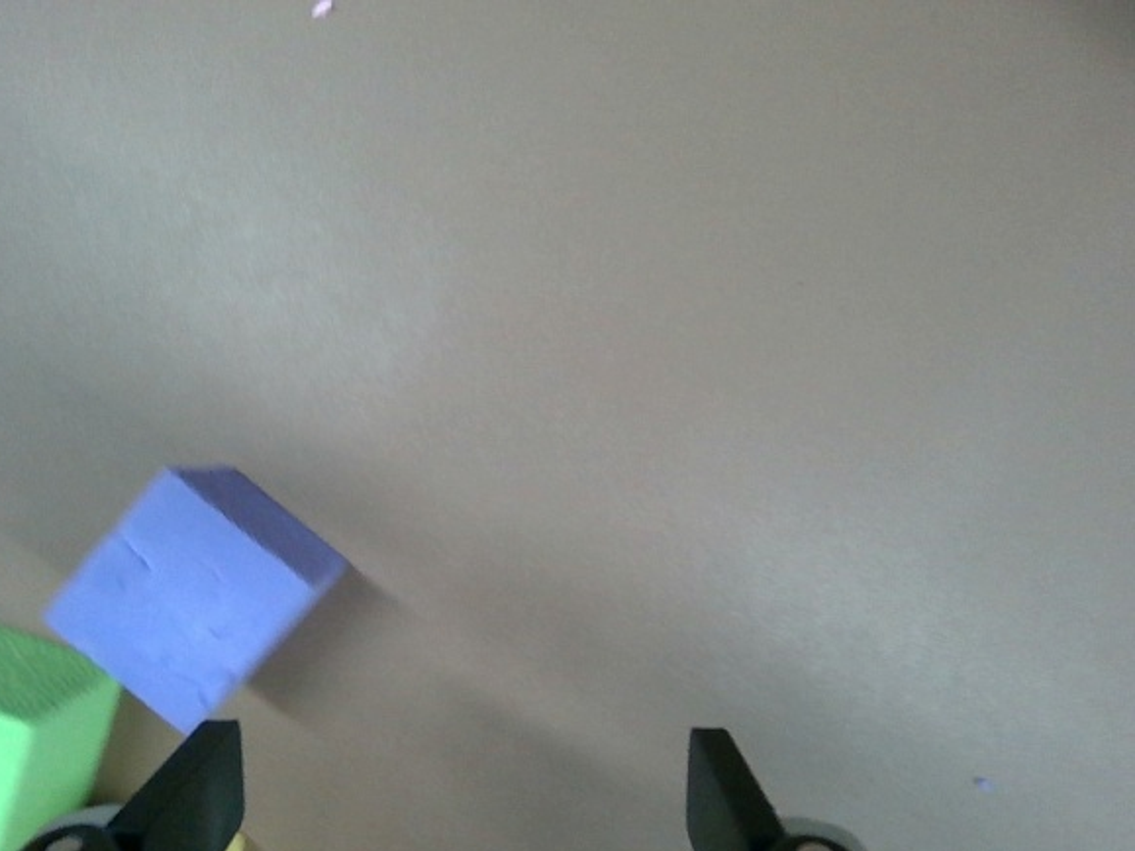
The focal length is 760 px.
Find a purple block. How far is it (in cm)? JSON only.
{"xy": [204, 573], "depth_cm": 23.5}
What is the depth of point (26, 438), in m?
0.286
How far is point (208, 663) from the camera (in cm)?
23.6
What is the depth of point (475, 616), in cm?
29.7
